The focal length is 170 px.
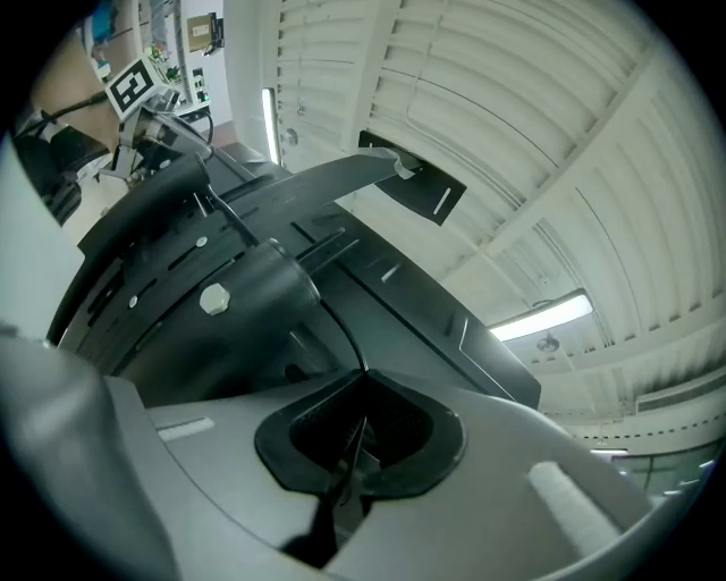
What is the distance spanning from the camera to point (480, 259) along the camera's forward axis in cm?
122.5

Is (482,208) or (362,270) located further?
(482,208)

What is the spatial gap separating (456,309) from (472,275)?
142.4 centimetres

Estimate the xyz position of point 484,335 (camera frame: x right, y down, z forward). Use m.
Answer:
(0.218, 0.084, 0.271)

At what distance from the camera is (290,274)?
85 millimetres

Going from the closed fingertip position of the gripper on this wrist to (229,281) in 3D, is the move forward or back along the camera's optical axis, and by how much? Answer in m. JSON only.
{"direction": "back", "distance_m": 0.036}

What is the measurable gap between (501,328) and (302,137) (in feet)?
8.349

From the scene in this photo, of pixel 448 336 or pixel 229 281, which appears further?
pixel 448 336

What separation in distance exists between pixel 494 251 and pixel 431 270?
0.835 metres

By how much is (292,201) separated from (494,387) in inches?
15.31

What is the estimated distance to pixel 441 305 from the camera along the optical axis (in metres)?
0.274

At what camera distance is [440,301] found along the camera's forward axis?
0.279 meters

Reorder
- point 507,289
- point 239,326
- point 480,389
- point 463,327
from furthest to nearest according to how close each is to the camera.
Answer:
point 507,289
point 463,327
point 480,389
point 239,326

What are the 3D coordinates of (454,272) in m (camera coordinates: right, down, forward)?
(0.855, -0.162, 1.545)

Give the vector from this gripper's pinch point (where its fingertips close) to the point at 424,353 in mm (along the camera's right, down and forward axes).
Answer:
(88, 35, 114)

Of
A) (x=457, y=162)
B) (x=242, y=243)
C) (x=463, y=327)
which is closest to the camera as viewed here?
(x=242, y=243)

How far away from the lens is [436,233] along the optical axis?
1.523 meters

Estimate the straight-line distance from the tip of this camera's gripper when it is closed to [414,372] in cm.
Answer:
13.1

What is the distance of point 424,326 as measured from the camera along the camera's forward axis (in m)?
0.242

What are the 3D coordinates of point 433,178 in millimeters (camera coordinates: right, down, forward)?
(126, -207, 273)

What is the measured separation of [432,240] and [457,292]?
0.613m

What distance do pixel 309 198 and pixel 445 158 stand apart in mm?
1366

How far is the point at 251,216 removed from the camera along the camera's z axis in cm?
14.1

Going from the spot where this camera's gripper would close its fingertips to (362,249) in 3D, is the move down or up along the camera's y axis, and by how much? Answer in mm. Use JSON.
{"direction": "up", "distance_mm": 122}

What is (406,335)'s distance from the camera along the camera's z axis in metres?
0.227

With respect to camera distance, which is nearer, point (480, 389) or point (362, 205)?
point (480, 389)

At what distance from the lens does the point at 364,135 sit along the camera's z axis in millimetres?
294
